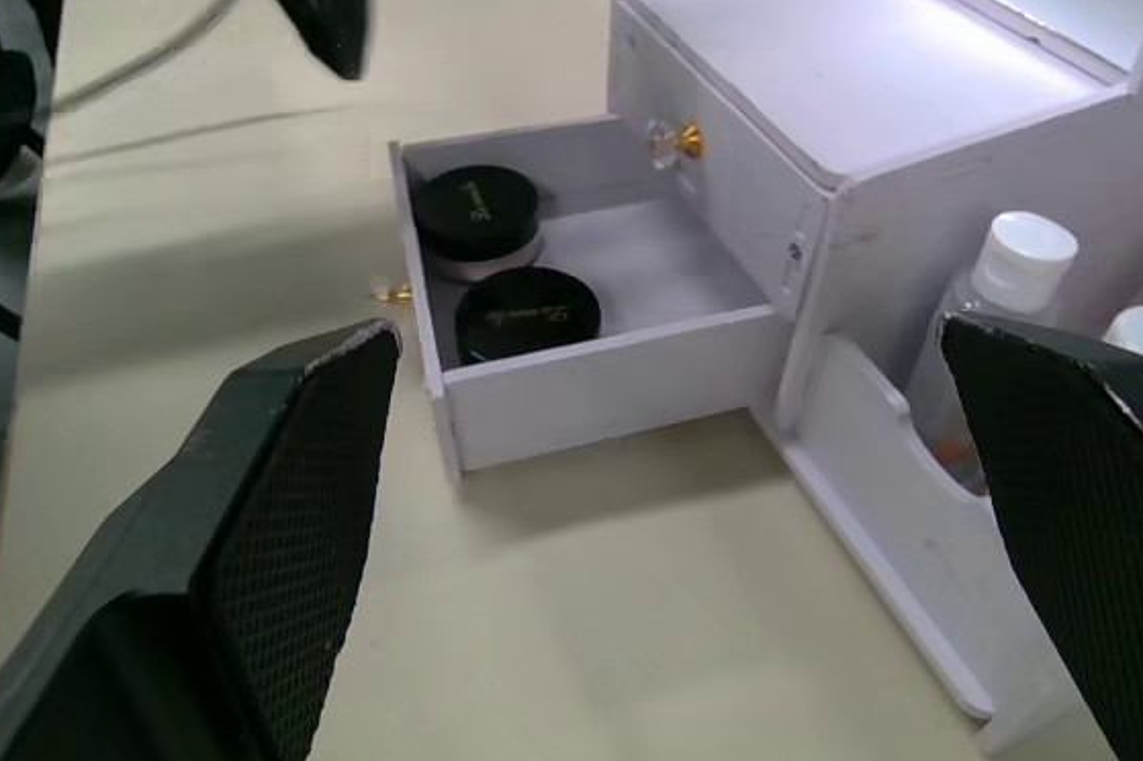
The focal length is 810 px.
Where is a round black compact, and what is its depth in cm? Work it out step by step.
Location: (532, 307)
Edge pixels: (457, 324), (594, 296)
Size in pixels = √((594 - 457)² + (324 - 296)²) = 140 px
Real size ≈ 5.0 cm
Depth = focal length × real size / size in pixels = 810 × 5.0 / 140 = 28.9 cm
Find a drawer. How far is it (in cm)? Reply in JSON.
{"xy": [692, 346], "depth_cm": 27.1}
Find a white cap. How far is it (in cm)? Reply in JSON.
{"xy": [1029, 254], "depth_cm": 21.8}
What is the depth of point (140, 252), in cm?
36.6
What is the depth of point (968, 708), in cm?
22.1
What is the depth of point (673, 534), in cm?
26.8
